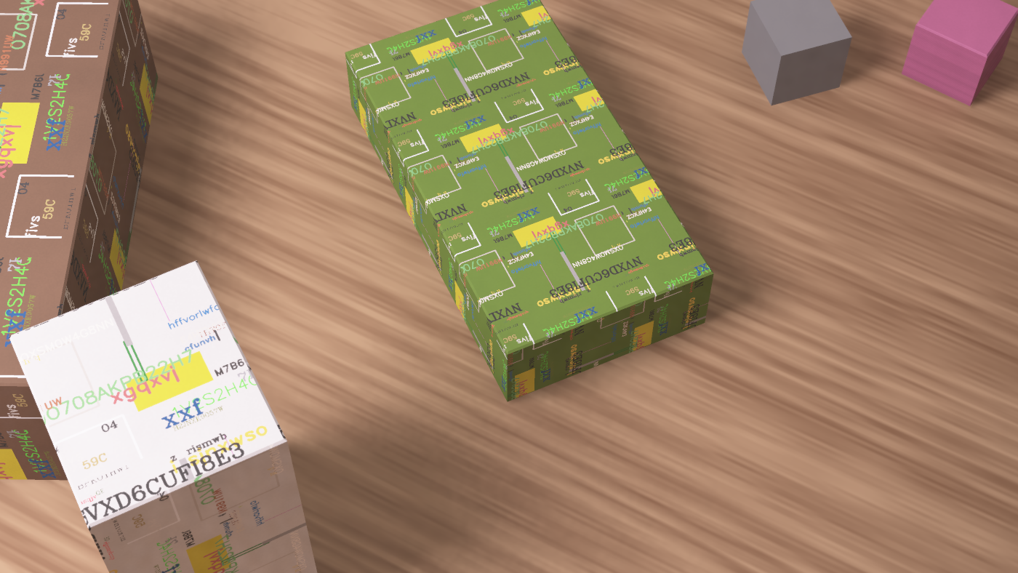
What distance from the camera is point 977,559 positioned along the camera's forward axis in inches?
25.18

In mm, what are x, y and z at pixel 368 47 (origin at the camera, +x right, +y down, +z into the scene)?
(-61, -103, 731)

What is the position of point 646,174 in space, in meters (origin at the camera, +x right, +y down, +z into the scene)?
(0.056, -0.046, 0.693)

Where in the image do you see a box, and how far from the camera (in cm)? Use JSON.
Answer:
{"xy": [526, 193], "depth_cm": 68.7}

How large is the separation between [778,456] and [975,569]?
0.279ft

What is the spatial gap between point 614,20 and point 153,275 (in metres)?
0.246

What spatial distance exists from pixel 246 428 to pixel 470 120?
23.0cm

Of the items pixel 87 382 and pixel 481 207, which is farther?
pixel 481 207

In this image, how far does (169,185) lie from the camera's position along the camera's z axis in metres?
0.737

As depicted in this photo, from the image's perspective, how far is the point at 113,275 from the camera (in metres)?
0.690

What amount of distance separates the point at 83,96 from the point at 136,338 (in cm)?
16.8

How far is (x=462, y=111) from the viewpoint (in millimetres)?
711

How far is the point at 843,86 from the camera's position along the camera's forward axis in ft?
2.520

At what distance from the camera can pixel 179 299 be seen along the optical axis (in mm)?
545

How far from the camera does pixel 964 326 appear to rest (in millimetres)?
697

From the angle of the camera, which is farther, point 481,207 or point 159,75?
point 159,75

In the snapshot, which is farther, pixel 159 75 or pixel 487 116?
pixel 159 75

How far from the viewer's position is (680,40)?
78.4 cm
